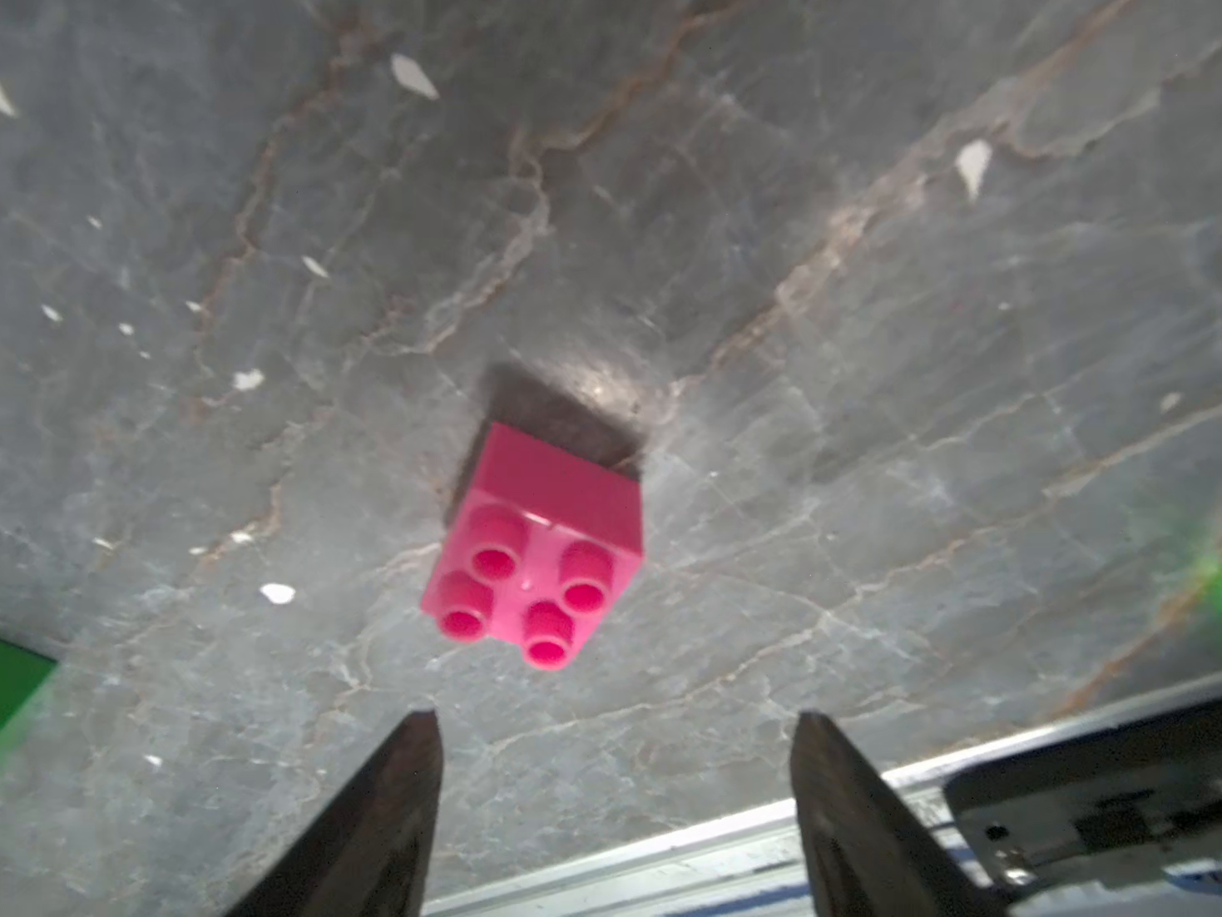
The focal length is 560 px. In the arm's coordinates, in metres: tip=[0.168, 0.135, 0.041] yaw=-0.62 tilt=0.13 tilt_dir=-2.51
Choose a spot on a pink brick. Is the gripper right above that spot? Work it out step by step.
Pink brick: at (540, 561)
Spot straight below the gripper: (635, 564)
Gap right in the picture ≈ -0.016 m
Gap up in the picture ≈ 0.022 m
Picture right, in the arm's axes = (cos(yaw), sin(yaw)) = (cos(-0.62), sin(-0.62)) = (0.814, -0.581)
Picture up, in the arm's axes = (-sin(yaw), cos(yaw)) = (0.581, 0.814)
Move = gap right × picture right + gap up × picture up = -0.016 × (0.814, -0.581) + 0.022 × (0.581, 0.814) = (0.000, 0.027) m
New position = tip + move = (0.168, 0.135) + (0.000, 0.027) = (0.168, 0.162) m
Distance to move = √(0.000² + 0.027²) = 0.027 m
Lined up (within 0.02 m)? 0.027 ≥ 0.02, so no
